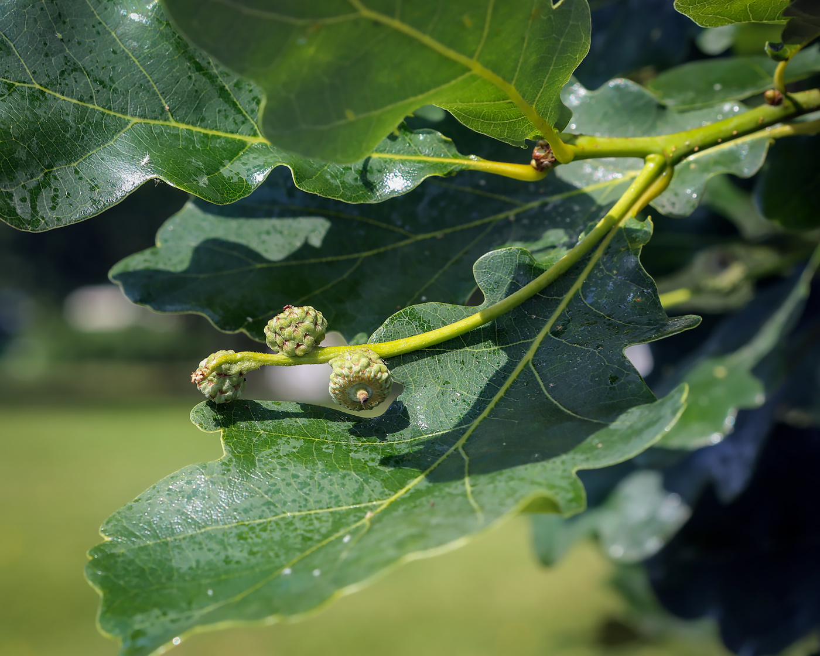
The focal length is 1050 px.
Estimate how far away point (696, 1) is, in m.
0.179
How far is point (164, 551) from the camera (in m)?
0.160
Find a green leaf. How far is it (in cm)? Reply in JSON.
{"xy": [348, 249], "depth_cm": 22.2}
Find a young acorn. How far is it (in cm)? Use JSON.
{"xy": [359, 379], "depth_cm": 16.9}
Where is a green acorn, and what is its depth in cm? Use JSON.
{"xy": [295, 330], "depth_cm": 17.2}
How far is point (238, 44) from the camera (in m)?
0.141
